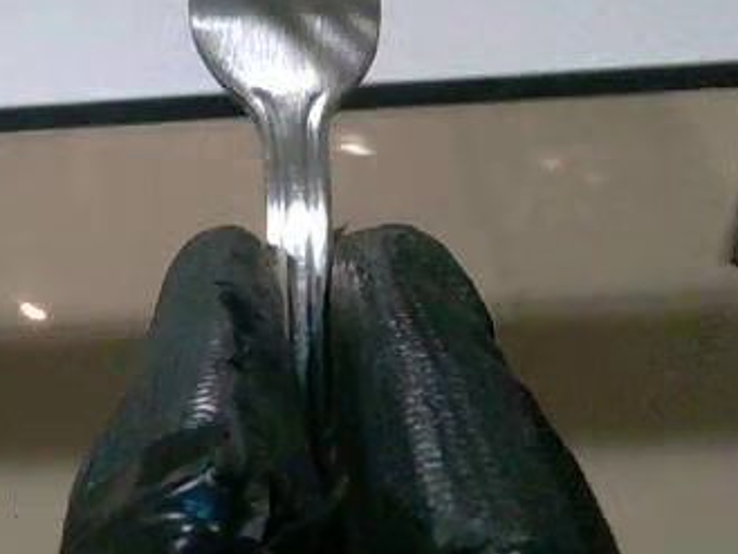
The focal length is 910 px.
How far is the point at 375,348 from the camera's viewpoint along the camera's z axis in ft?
0.244

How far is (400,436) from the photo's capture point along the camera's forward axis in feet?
0.220

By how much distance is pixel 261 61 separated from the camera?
0.115 m

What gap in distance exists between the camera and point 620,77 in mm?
407

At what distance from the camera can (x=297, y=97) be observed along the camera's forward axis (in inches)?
4.52

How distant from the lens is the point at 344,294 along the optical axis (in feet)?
0.281

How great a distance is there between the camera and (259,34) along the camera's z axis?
11.5 centimetres

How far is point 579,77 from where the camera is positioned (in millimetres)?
404

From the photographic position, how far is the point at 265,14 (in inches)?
4.55
